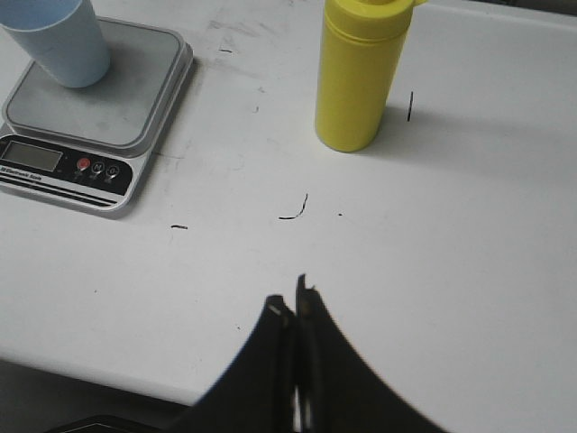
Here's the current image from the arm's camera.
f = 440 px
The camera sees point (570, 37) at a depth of 0.499 metres.
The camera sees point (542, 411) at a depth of 0.338 metres.
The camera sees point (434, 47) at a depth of 0.494 metres.
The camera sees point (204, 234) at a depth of 0.403 metres.
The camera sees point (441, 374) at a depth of 0.351 metres.
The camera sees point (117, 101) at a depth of 0.420 metres.
